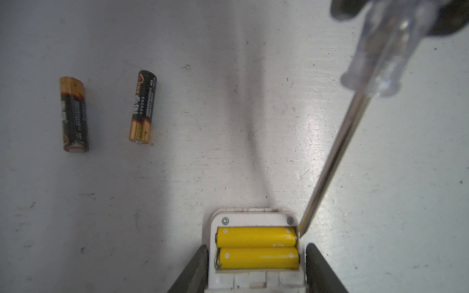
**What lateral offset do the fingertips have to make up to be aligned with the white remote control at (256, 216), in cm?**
0.3 cm right

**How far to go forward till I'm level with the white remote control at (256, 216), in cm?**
0.7 cm

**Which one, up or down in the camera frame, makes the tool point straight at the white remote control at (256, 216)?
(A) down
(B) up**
(B)

